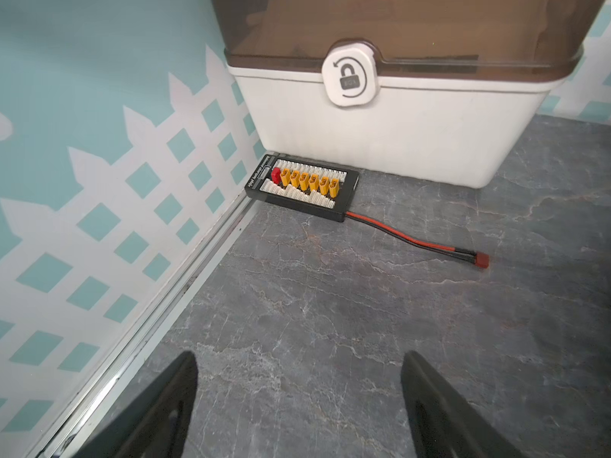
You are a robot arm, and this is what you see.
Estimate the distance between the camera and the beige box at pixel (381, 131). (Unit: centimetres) I'd estimate 28.3cm.
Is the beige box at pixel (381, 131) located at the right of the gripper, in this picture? yep
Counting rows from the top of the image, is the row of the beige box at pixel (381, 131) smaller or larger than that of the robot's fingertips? The row number is smaller for the beige box at pixel (381, 131).
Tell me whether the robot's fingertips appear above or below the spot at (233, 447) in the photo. The robot's fingertips appear above the spot at (233, 447) in the photo.
